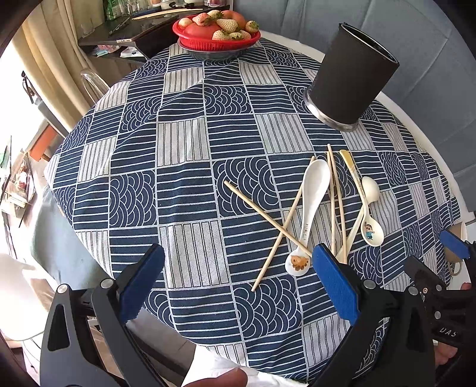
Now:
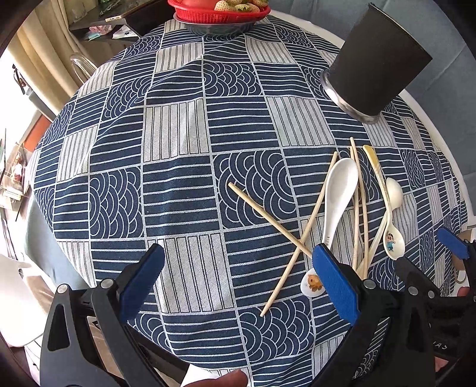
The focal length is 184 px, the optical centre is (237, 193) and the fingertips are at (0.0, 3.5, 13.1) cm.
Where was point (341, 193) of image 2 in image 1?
[316, 190]
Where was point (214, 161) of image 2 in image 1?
[213, 166]
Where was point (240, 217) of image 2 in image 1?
[234, 208]
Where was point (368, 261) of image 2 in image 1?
[346, 247]
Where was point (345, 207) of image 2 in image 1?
[320, 200]
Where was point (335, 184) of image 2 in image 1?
[311, 182]
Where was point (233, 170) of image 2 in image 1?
[227, 172]
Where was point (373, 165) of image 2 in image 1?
[348, 166]
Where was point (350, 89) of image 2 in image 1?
[328, 103]
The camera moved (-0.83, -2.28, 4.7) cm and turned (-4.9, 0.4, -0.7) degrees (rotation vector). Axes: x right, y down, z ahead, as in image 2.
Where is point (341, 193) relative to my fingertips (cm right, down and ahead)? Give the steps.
Match in image 1: (316, 190)
Lens distortion: too large to triangulate
Depth by eye: about 16.3 cm
Right of the camera: about 10.4 cm
Down from the camera: about 0.0 cm
From the fingertips = (right, down, depth) - fingertips = (10.4, 0.0, 16.3) - (0.0, 3.5, 13.1) = (10.4, -3.5, 3.2) cm
Between the fingers? no
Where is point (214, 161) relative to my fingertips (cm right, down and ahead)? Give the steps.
Match in image 1: (213, 166)
Lens distortion: small
Without the rotation = (213, 166) rotated by (4.9, -0.4, 0.7) degrees = (212, 149)
Shift in y = 149 - 161 = -12 px
Pixels from centre = 149 - 193 = -44 px
Depth = (focal length * move down - pixels from centre * move ahead) / shift = (184 * (-2.28) - (-44) * 4.7) / (-12) = (-419.52 - (-206.8)) / (-12) = -212.72 / (-12) = 17.7 cm
Right of the camera = (x - centre x) * depth / focal length = (214 - 237) * 17.7 / 184 = -2.2 cm
Down from the camera = (y - centre y) * depth / focal length = (161 - 193) * 17.7 / 184 = -3.1 cm
From the fingertips = (right, down, depth) - fingertips = (-2.2, -3.1, 17.7) - (0.0, 3.5, 13.1) = (-2.2, -6.6, 4.6) cm
Between the fingers? no
